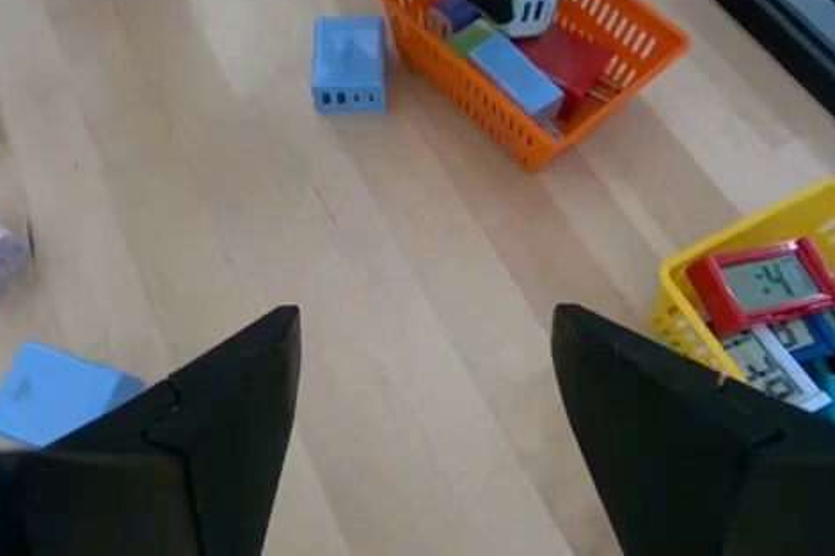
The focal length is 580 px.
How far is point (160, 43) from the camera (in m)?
0.398
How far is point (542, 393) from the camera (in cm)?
29.8
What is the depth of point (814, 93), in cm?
37.0
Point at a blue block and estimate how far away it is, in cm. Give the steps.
Location: (349, 61)
Endpoints: (347, 18), (349, 112)
Apparent size = √((349 − 347)² + (112 − 18)²) = 94 px
True size ≈ 6.0 cm
Depth = focal length × true size ÷ apparent size = 580 × 6.0 ÷ 94 = 37.0 cm
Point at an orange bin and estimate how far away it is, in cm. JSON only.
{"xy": [604, 13], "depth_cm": 35.1}
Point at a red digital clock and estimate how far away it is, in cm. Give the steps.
Location: (763, 286)
Endpoints: (757, 249), (774, 320)
Apparent size = √((774 − 757)² + (320 − 249)²) = 73 px
True size ≈ 3.4 cm
Depth = focal length × true size ÷ apparent size = 580 × 3.4 ÷ 73 = 27.0 cm
